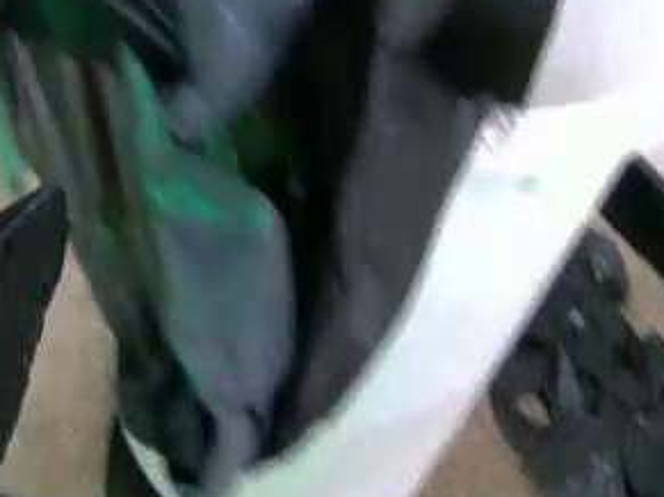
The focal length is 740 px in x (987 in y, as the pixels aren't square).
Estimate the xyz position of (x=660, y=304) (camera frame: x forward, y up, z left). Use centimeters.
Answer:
(56.3, -3.1, -24.5)

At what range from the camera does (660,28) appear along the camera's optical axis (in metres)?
0.289

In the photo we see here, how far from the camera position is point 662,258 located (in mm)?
572

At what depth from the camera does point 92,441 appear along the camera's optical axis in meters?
0.408

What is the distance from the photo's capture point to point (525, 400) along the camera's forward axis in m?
0.491

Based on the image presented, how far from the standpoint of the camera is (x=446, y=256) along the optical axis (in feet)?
0.728

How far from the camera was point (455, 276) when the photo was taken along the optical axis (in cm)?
23.0

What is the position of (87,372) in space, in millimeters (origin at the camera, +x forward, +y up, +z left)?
(429, -54, 143)

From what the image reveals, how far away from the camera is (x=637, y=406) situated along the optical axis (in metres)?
0.499

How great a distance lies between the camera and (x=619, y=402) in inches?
19.55

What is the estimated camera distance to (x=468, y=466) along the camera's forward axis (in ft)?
1.500
